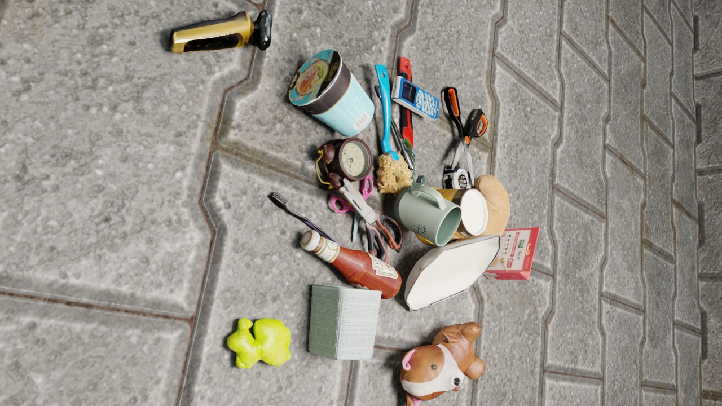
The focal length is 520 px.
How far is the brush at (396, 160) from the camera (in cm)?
97.6
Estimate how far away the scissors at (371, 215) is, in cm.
91.7
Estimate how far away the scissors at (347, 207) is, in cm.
93.4
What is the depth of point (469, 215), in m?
0.977
